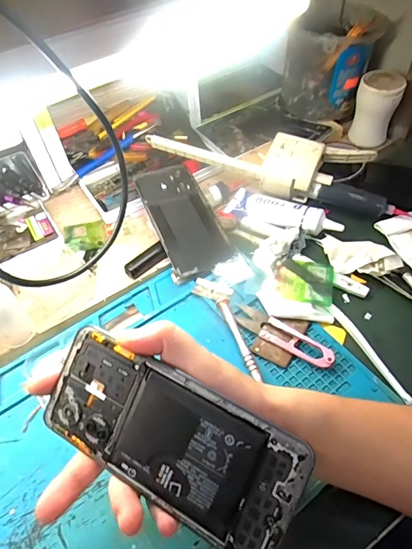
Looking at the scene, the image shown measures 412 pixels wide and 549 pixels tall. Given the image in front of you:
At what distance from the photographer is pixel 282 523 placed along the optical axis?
20.0cm

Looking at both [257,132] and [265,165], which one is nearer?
[265,165]

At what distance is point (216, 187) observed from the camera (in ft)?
1.602

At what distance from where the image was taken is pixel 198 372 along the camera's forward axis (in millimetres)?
234

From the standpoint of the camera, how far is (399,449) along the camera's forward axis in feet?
0.851

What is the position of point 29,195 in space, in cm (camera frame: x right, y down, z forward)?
(-22.3, -10.0, 50.4)

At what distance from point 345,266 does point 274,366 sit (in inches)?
5.67

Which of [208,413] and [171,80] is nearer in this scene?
[208,413]

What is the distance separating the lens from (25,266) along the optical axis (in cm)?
44.8

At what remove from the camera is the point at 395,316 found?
388mm

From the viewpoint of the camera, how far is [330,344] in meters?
0.373

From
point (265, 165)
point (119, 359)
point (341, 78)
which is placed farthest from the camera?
point (341, 78)

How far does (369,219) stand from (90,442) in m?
0.373

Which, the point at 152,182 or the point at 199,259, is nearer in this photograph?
the point at 199,259

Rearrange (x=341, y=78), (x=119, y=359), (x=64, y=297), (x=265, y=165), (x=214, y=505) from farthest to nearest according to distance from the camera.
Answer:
(x=341, y=78)
(x=265, y=165)
(x=64, y=297)
(x=119, y=359)
(x=214, y=505)

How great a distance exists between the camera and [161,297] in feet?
1.359

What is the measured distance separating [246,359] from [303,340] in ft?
0.186

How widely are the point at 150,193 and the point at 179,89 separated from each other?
186 millimetres

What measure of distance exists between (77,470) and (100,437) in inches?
0.91

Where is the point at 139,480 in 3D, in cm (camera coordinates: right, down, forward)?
(-3.8, 11.9, 23.1)

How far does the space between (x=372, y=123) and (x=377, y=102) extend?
0.102 ft

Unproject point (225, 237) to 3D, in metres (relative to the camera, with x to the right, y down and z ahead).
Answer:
(0.022, -0.042, 0.449)

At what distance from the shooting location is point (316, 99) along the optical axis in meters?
0.558
